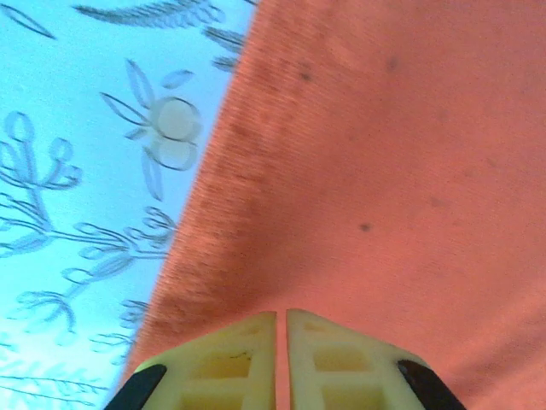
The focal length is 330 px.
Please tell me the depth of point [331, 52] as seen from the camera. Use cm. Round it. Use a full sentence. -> Point [331, 52] lies at roughly 9 centimetres from the camera.
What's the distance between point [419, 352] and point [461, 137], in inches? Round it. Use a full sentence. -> The actual distance between point [419, 352] and point [461, 137] is close to 4 inches.
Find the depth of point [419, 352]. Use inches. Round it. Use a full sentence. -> In this image, the depth of point [419, 352] is roughly 5 inches.
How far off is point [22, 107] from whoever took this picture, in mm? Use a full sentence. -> Point [22, 107] is at a depth of 70 millimetres.
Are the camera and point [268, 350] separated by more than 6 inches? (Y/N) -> N
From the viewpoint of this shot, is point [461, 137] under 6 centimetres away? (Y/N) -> N
